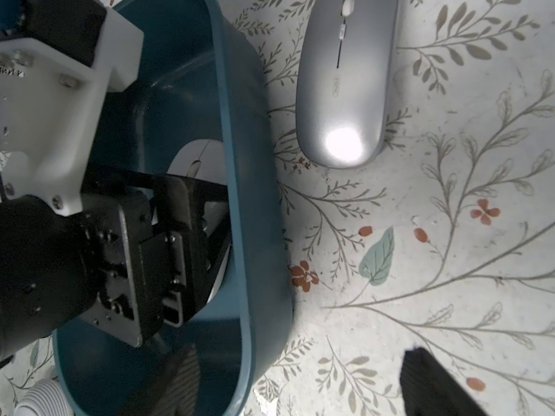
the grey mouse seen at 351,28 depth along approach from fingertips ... 13.9 centimetres
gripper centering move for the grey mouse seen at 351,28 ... 2.7 centimetres right, then 8.0 centimetres up
